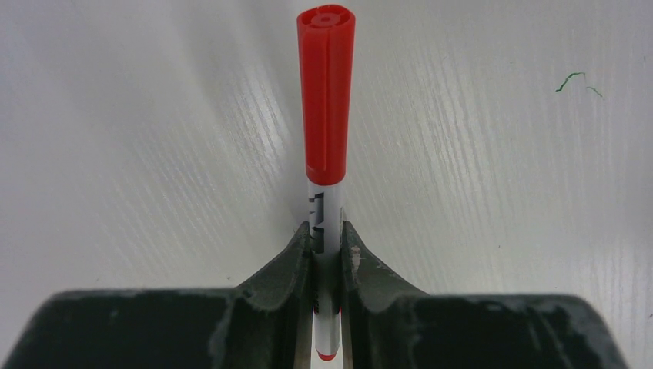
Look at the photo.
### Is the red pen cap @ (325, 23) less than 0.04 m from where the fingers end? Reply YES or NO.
NO

